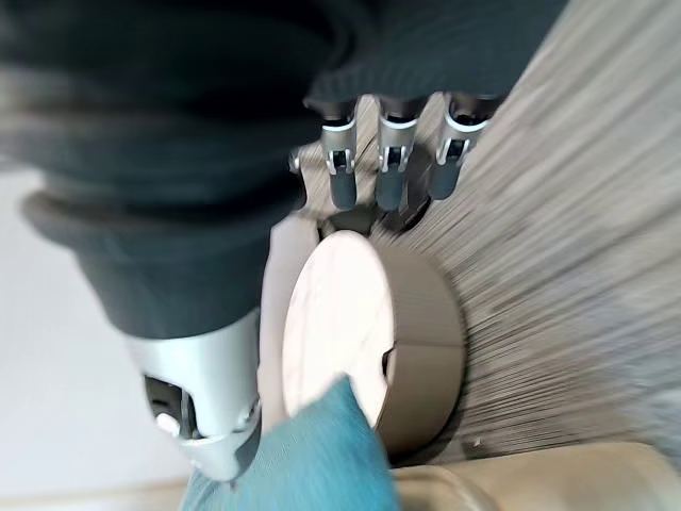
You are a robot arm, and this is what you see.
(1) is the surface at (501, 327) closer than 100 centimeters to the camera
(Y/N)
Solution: Y
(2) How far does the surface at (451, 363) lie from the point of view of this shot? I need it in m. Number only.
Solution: 0.731
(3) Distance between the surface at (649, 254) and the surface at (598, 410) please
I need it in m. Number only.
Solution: 0.257
